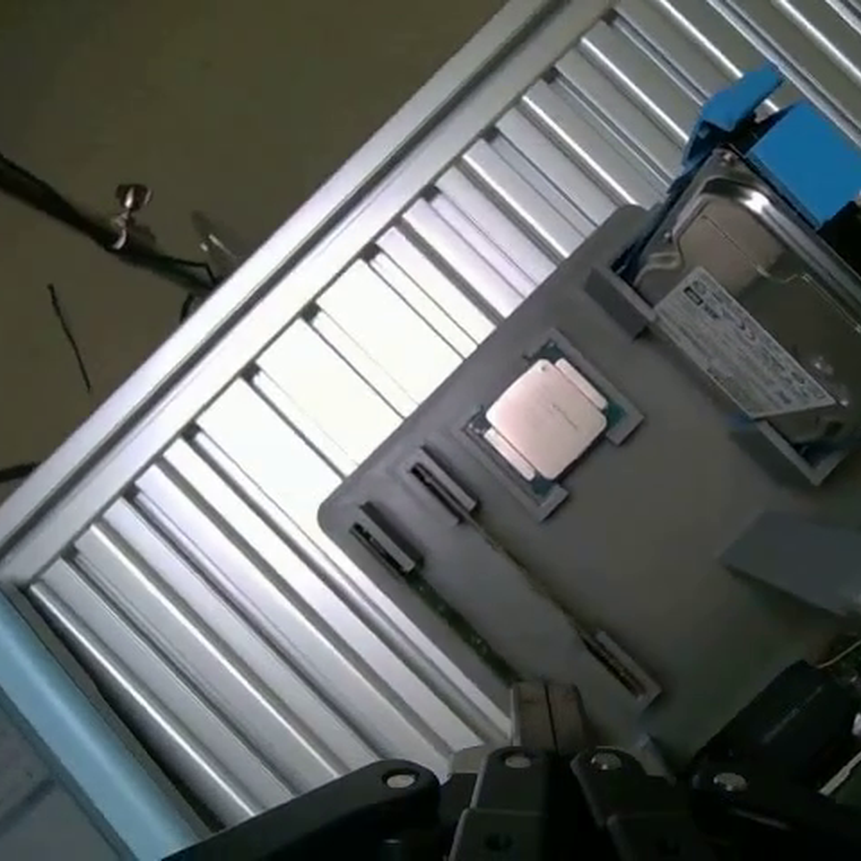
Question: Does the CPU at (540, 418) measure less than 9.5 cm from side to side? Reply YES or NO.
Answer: YES

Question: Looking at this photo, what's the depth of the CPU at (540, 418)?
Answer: 31 cm

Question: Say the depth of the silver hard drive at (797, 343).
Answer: 21 cm

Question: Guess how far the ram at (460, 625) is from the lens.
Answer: 31 cm

